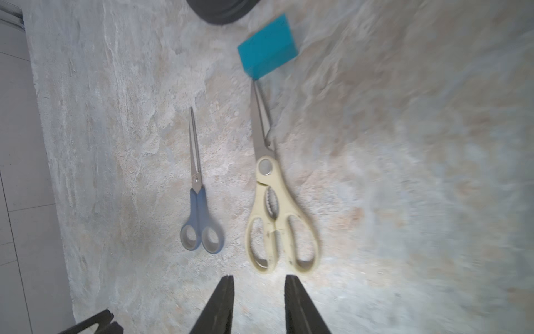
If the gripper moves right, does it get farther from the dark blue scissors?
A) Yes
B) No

A

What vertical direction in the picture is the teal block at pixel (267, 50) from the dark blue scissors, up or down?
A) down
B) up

B

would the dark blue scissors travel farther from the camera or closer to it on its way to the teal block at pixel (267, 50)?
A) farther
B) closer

B

